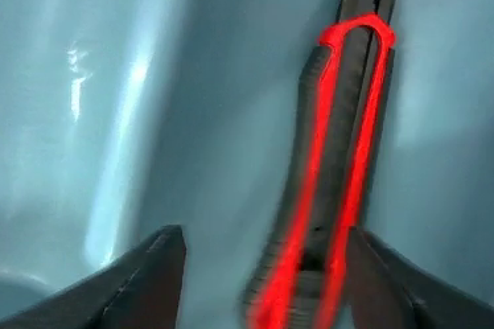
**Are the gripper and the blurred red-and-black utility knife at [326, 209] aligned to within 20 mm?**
No

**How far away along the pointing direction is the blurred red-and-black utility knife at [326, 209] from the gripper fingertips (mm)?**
29 mm

